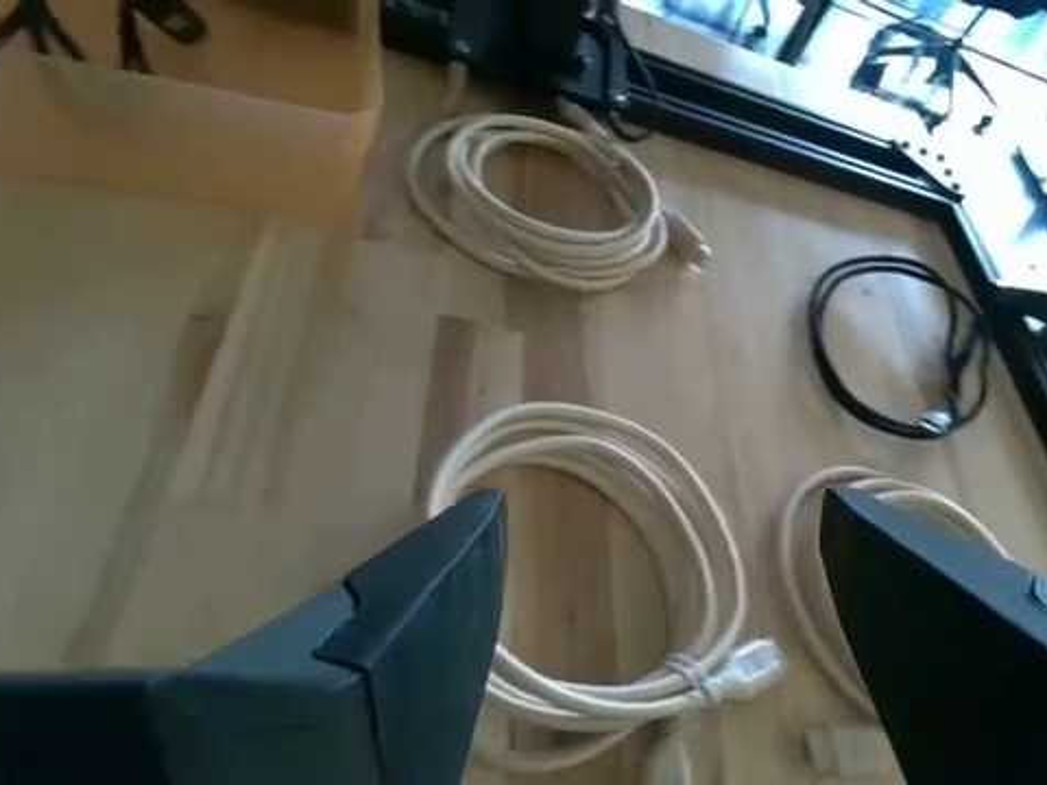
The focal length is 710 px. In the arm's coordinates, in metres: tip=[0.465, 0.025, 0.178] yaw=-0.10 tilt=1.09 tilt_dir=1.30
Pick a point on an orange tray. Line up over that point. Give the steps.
Orange tray: pixel (184, 99)
Spot straight below the gripper: (467, 774)
Gap right in the image ~ -0.164 m
Gap up in the image ~ 0.227 m
Image right, in the arm's axes = (cos(yaw), sin(yaw)) = (cos(-0.10), sin(-0.10)) = (0.995, -0.100)
Image up, in the arm's axes = (-sin(yaw), cos(yaw)) = (0.100, 0.995)
Move = gap right * image right + gap up * image up = -0.164 * (0.995, -0.100) + 0.227 * (0.100, 0.995) = (-0.140, 0.242) m
New position = tip + move = (0.465, 0.025) + (-0.140, 0.242) = (0.325, 0.267) m
Distance to move = sqrt((-0.140)**2 + 0.242**2) = 0.280 m
Lined up already (within 0.02 m)? 0.280 >= 0.02, so no
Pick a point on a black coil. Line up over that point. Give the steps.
Black coil: pixel (906, 347)
Spot straight below the gripper: (467, 774)
Gap right in the image ~ 0.263 m
Gap up in the image ~ 0.283 m
Image right, in the arm's axes = (cos(yaw), sin(yaw)) = (cos(-0.10), sin(-0.10)) = (0.995, -0.100)
Image up, in the arm's axes = (-sin(yaw), cos(yaw)) = (0.100, 0.995)
Move = gap right * image right + gap up * image up = 0.263 * (0.995, -0.100) + 0.283 * (0.100, 0.995) = (0.290, 0.255) m
New position = tip + move = (0.465, 0.025) + (0.290, 0.255) = (0.755, 0.280) m
Distance to move = sqrt(0.290**2 + 0.255**2) = 0.386 m
Lined up already (within 0.02 m)? 0.386 >= 0.02, so no
